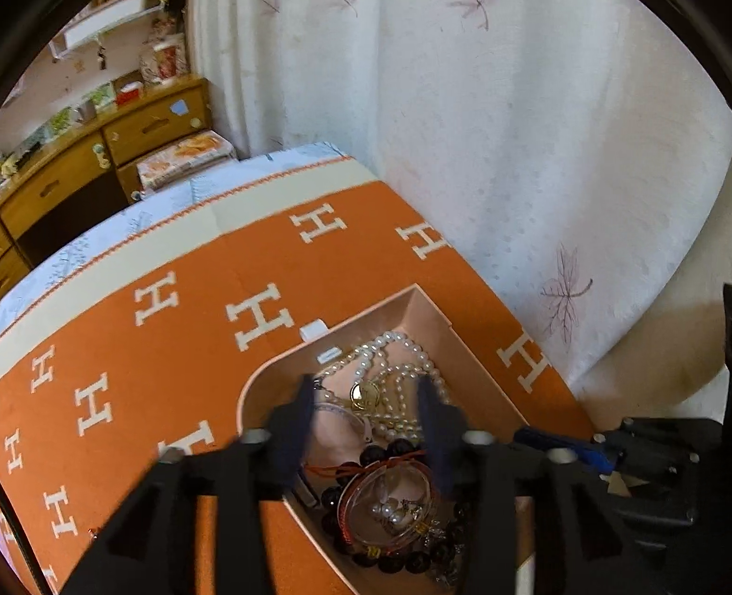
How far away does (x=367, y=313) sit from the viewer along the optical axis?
16.5cm

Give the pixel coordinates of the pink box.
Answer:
[478,370]

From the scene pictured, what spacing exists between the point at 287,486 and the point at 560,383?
0.236 m

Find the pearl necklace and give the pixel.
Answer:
[402,368]

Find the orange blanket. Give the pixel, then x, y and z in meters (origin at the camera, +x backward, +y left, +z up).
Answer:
(176, 255), at (-0.239, 0.187, 0.044)

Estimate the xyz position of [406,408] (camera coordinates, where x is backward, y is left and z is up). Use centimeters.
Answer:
(-17.7, -2.7, -7.2)

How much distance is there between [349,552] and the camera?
0.105 metres

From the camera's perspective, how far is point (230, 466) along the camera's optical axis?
0.195 feet

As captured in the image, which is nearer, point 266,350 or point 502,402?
point 502,402

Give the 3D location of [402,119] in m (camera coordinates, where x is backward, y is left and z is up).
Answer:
(-0.254, -0.038, 0.182)

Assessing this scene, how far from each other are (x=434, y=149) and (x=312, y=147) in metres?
0.216

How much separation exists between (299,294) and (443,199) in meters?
0.167

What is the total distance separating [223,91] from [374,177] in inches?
25.13

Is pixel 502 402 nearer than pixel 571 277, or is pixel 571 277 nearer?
pixel 502 402

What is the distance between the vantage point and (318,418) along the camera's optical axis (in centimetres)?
16.8

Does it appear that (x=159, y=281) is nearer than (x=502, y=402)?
No

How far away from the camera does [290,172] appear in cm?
33.3

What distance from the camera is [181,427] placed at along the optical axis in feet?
0.501

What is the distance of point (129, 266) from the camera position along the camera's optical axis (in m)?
0.226

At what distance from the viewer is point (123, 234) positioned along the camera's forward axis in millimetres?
255
